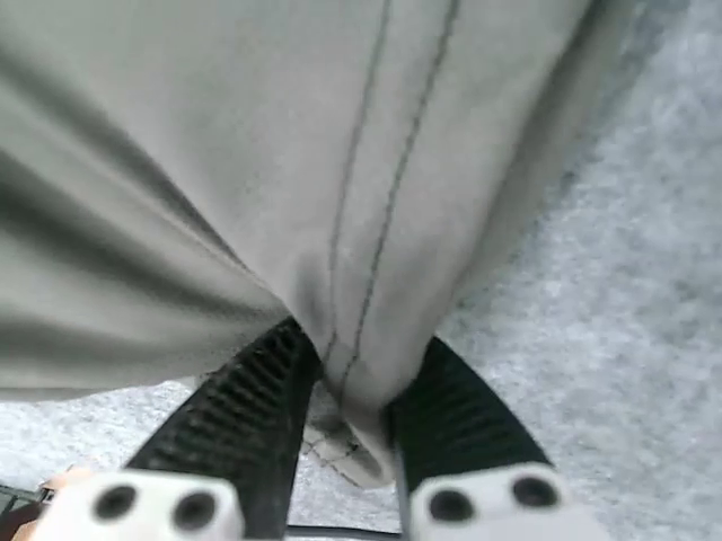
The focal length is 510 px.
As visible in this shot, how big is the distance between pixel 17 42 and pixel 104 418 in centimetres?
14.9

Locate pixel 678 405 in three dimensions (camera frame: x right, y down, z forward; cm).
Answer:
(7.4, 3.3, 11.8)

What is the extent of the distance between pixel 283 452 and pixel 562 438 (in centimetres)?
8.5

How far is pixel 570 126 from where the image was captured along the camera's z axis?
0.078 m

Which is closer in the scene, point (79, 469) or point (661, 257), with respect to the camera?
point (661, 257)

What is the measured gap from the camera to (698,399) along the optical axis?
115 mm

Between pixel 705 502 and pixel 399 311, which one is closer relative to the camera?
pixel 399 311

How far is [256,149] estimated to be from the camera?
9.4 centimetres

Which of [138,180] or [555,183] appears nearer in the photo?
[555,183]

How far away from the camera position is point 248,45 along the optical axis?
8.0cm

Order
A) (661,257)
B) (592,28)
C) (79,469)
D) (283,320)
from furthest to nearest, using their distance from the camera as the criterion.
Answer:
(79,469) > (283,320) > (661,257) > (592,28)

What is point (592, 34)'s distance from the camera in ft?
0.226

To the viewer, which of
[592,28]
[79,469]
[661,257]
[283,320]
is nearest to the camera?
[592,28]

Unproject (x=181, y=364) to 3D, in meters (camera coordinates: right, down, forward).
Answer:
(-0.049, 0.029, 0.146)

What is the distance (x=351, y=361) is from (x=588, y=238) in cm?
5.6

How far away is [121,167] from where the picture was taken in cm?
10.5

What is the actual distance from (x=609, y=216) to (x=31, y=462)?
284 mm

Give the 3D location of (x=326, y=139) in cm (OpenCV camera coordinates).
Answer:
(-0.5, -2.2, 9.0)

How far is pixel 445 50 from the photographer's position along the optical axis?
7.5cm

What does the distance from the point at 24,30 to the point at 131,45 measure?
0.020 meters

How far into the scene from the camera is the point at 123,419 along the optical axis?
0.192 metres

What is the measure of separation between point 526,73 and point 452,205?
2.4 centimetres

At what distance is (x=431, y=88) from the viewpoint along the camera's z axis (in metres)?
0.079
